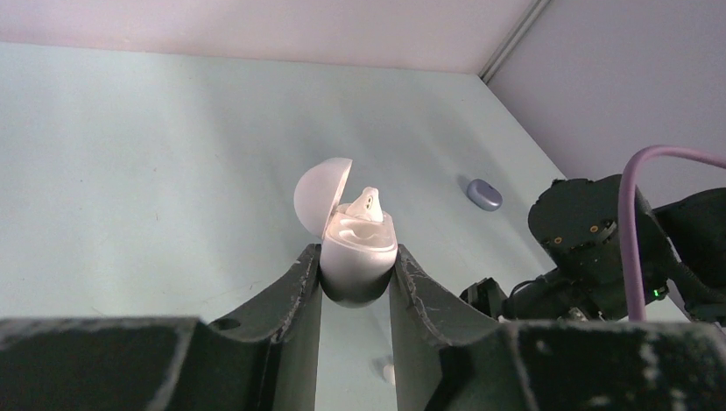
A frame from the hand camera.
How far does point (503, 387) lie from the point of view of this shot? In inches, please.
1.6 in.
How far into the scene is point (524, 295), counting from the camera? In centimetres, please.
31.0 cm.
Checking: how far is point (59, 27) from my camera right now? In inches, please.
19.0 in.
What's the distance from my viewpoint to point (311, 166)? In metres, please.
0.544 m.
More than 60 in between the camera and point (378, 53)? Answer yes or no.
No.
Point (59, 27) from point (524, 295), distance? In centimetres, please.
63.3 cm.
